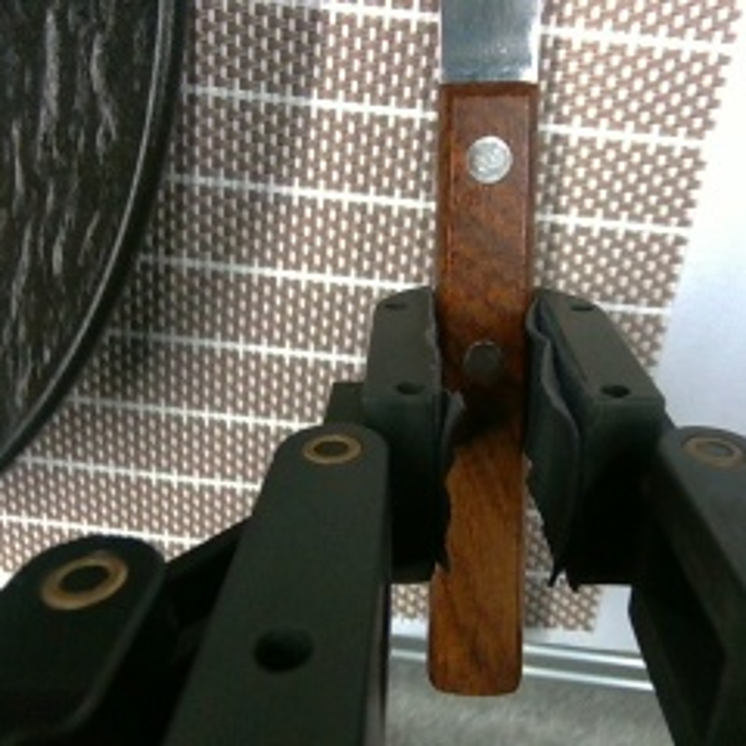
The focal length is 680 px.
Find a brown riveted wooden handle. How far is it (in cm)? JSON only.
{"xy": [483, 212], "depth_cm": 9.2}
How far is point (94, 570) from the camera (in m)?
0.06
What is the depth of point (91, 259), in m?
0.09
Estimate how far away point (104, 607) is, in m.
0.06
